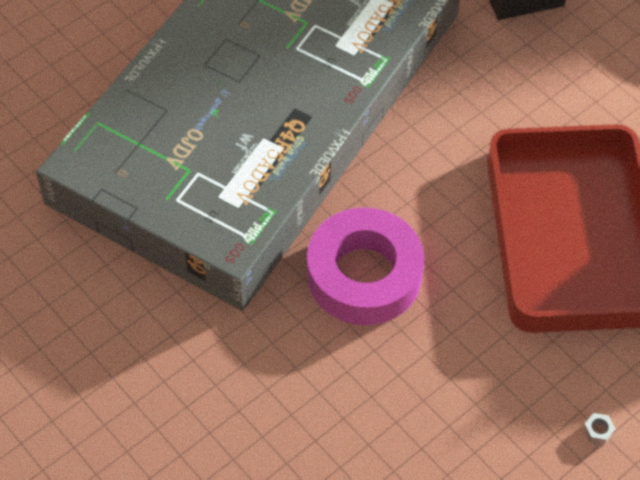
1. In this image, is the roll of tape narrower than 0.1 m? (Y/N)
Y.
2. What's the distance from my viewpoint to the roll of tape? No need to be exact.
Approx. 0.73 m.
